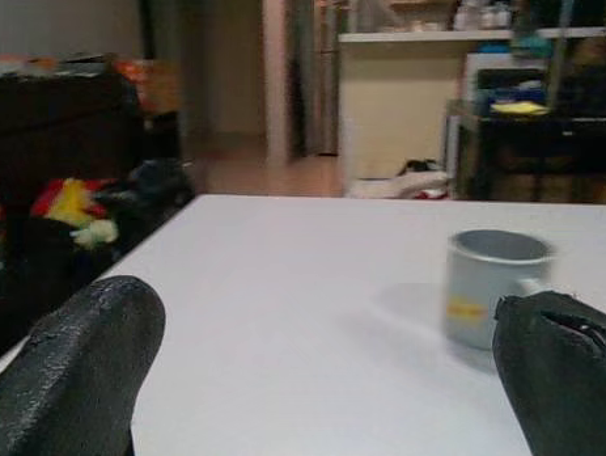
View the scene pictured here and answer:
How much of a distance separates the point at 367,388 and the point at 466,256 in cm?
12.8

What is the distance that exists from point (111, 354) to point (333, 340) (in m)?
0.365

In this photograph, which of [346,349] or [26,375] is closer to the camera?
[26,375]

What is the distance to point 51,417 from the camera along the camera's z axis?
60mm

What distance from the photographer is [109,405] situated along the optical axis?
7.5 cm

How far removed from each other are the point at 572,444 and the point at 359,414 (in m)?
0.276

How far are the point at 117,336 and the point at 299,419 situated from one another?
279 millimetres

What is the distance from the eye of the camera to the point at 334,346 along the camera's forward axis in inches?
16.50

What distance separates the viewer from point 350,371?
1.267 feet

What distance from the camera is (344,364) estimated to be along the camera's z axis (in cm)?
39.6

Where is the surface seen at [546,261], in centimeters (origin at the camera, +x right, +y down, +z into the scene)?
(17.2, 2.4, 38.4)

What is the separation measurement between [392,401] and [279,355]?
0.319 ft

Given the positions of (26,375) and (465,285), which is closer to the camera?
(26,375)

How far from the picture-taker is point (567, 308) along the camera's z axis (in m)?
0.084

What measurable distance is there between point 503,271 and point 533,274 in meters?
0.020

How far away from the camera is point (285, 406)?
34.7 centimetres

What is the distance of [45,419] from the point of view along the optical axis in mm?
59

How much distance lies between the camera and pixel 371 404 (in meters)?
0.349

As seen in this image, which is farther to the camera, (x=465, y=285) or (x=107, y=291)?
(x=465, y=285)

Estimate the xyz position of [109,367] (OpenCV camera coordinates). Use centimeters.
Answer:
(-2.8, 2.0, 7.5)

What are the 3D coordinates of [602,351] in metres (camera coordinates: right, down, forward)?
(0.040, 0.017, 0.072)
